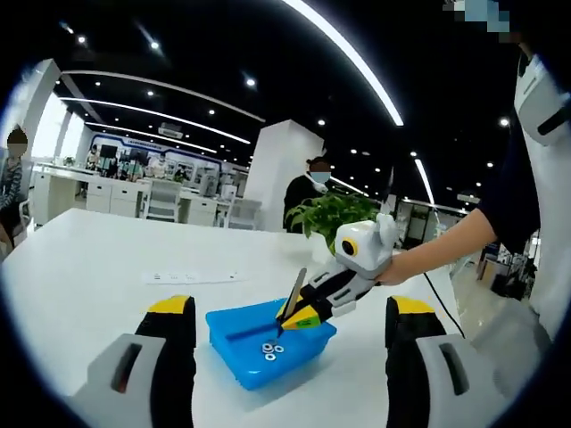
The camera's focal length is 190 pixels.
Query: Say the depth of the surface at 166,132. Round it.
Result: 441 centimetres from the camera.
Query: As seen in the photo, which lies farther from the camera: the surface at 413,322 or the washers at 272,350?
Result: Probably the washers at 272,350.
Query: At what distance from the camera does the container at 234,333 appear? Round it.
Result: The camera is 25 centimetres from the container at 234,333.
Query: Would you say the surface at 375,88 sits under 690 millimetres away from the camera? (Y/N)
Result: N
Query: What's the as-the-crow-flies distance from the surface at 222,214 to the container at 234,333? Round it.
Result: Roughly 258 centimetres.
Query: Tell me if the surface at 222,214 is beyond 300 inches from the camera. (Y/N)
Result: N
